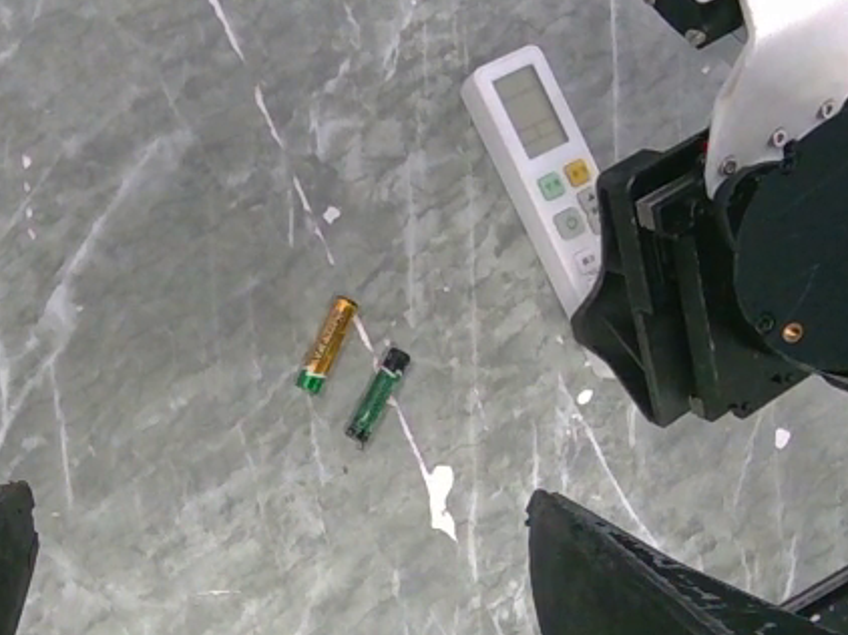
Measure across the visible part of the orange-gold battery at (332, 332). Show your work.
Real span: about 4.3 cm
Opposite edges: (306, 390), (348, 299)
Span in pixels = sqrt((348 - 306)^2 + (390 - 299)^2) = 100 px
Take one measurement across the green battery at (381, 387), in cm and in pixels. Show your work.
Real span: about 4.2 cm
Opposite edges: (355, 439), (401, 351)
Span in pixels = sqrt((401 - 355)^2 + (439 - 351)^2) = 99 px
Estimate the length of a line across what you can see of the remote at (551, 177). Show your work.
Real span: about 3.8 cm
Opposite edges: (511, 197), (591, 159)
Span in pixels = sqrt((591 - 511)^2 + (197 - 159)^2) = 89 px
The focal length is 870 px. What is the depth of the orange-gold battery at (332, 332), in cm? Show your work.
Depth = focal length * real span / span in pixels = 870 * 4.3 / 100 = 37.4 cm
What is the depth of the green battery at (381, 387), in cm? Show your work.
Depth = focal length * real span / span in pixels = 870 * 4.2 / 99 = 36.9 cm
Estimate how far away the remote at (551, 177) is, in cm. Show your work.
Depth = focal length * real span / span in pixels = 870 * 3.8 / 89 = 37.1 cm
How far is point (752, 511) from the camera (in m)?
0.414
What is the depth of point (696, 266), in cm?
26.8
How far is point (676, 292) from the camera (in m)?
0.287
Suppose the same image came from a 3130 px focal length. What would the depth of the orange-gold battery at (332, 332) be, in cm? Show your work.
Depth = focal length * real span / span in pixels = 3130 * 4.3 / 100 = 134.6 cm
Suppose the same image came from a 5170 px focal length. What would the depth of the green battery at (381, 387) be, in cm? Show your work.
Depth = focal length * real span / span in pixels = 5170 * 4.2 / 99 = 219.3 cm
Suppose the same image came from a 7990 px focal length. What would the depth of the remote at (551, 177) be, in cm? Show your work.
Depth = focal length * real span / span in pixels = 7990 * 3.8 / 89 = 341.1 cm
